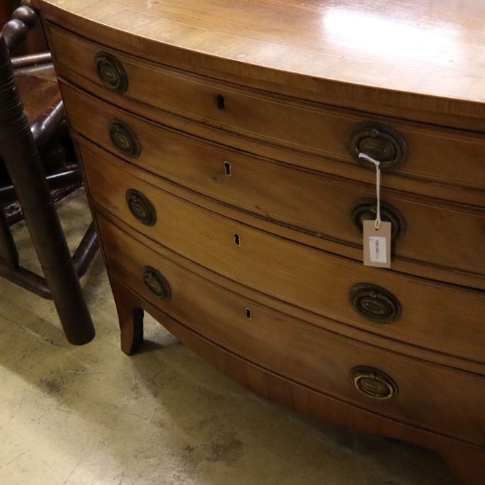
I want to know how far the white paper tag at (376, 243) is from the top drawer at (307, 121). Answer in feet. Reply in plain English.
=> The distance is about 0.8 feet.
